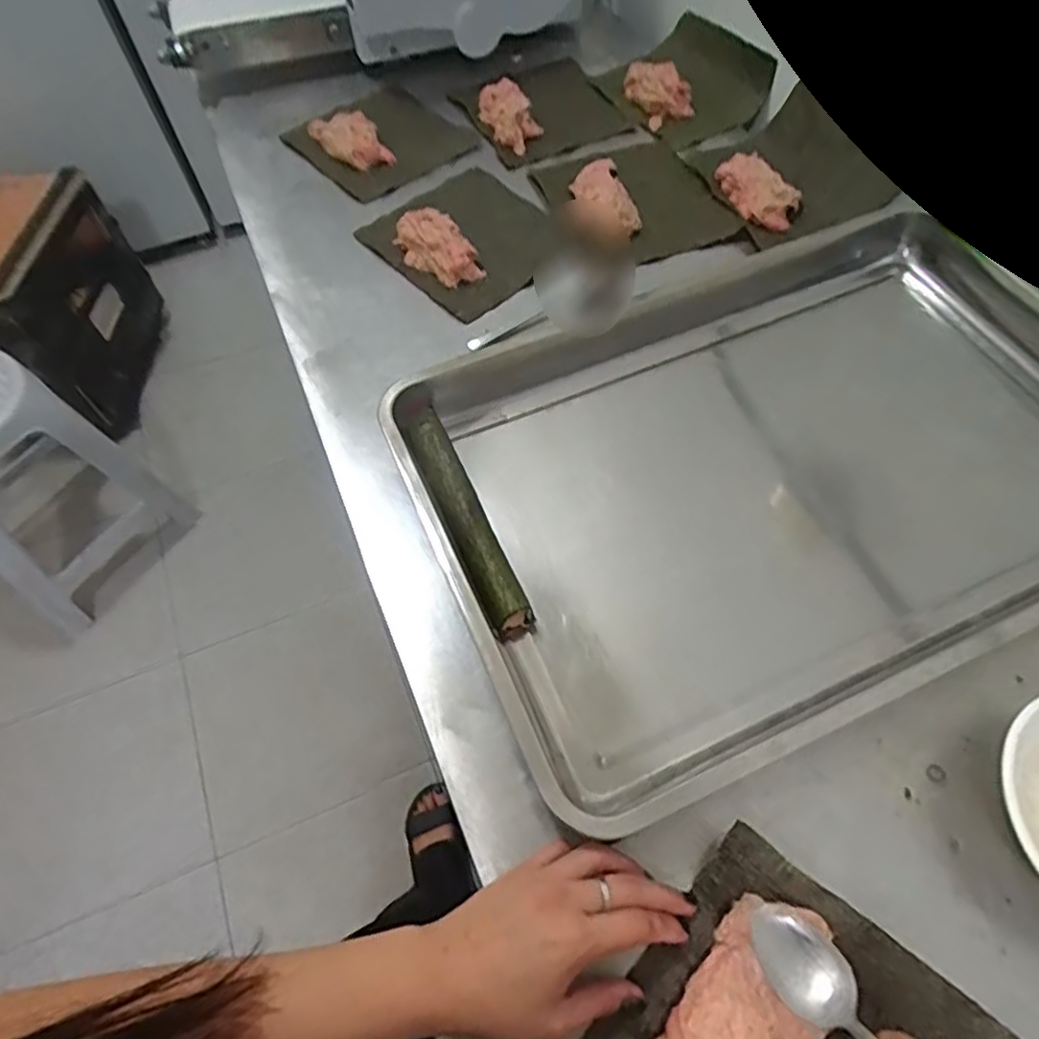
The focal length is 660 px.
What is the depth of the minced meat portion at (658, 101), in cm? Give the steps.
Opposite edges: (656, 61), (656, 132)
Real span ≈ 8.9 cm
Span in pixels = 132 - 61 = 71 px
Distance = focal length * real span / span in pixels = 660 * 8.9 / 71 = 82.7 cm
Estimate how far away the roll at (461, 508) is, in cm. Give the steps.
Opposite edges: (411, 412), (521, 637)
Real span ≈ 20.1 cm
Span in pixels = sqrt((521 - 411)^2 + (637 - 412)^2) = 250 px
Distance = focal length * real span / span in pixels = 660 * 20.1 / 250 = 53.1 cm
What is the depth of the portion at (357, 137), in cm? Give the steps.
Opposite edges: (307, 124), (395, 164)
Real span ≈ 11.5 cm
Span in pixels = sqrt((395 - 307)^2 + (164 - 124)^2) = 97 px
Distance = focal length * real span / span in pixels = 660 * 11.5 / 97 = 78.2 cm
